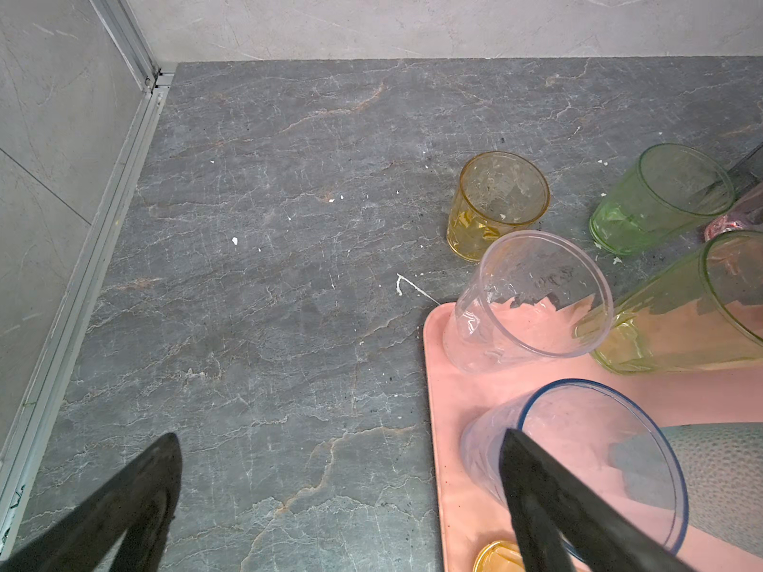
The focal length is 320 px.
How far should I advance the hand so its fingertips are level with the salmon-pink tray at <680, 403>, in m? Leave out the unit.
0.156
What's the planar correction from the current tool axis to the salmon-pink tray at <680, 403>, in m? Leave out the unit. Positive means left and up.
(-0.328, -0.156)
